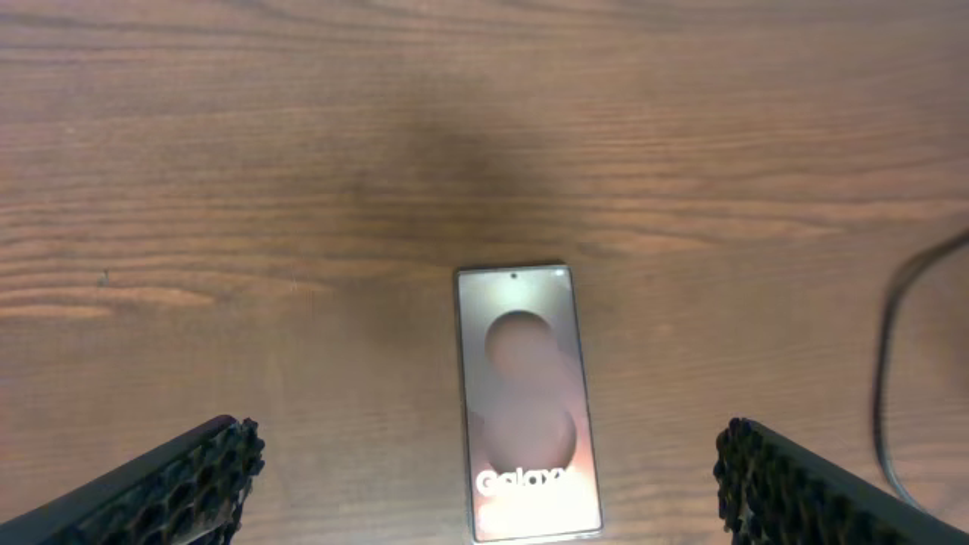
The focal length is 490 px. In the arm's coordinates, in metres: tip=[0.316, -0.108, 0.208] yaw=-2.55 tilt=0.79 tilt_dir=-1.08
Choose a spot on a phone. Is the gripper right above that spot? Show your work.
Phone: at (533, 483)
Going straight down, the gripper lands at: (447, 443)
Gap right in the image ≈ 0.051 m
Gap up in the image ≈ -0.022 m
Image right, in the arm's axes = (cos(yaw), sin(yaw)) = (cos(-2.55), sin(-2.55)) = (-0.830, -0.558)
Image up, in the arm's axes = (-sin(yaw), cos(yaw)) = (0.558, -0.830)
Move = gap right · image right + gap up · image up = 0.051 · (-0.830, -0.558) + (-0.022) · (0.558, -0.830) = (-0.055, -0.010) m
Target = tip + move = (0.316, -0.108) + (-0.055, -0.010) = (0.261, -0.118) m
Distance to move = √((-0.055)² + (-0.010)²) = 0.056 m
Lined up (within 0.02 m)? 0.056 ≥ 0.02, so no
